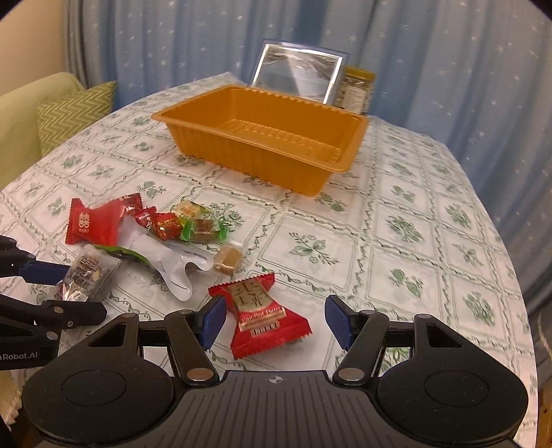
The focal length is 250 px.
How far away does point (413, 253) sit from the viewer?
257mm

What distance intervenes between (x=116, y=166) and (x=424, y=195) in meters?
0.461

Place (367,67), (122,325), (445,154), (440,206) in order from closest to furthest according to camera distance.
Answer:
(122,325) < (440,206) < (445,154) < (367,67)

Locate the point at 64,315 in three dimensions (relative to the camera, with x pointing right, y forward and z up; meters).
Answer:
(-0.133, 0.117, -0.048)

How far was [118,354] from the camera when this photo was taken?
0.058 metres

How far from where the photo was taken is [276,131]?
0.426 meters

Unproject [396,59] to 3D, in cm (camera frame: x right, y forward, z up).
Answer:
(37.3, 58.9, 55.3)

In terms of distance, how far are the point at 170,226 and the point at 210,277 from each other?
0.056m

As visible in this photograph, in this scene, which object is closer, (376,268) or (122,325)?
(122,325)

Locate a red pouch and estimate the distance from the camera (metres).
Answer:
(263, 318), 0.151 metres

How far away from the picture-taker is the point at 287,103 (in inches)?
15.79

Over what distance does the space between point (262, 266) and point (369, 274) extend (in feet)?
0.329

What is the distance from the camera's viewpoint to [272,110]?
416 mm

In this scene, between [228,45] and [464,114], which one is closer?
[464,114]

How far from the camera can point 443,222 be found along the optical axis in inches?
12.13

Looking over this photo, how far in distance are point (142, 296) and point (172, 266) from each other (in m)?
0.038

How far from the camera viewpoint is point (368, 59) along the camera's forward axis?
583 mm

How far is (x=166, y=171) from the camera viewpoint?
0.311 m

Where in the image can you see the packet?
(84, 272)
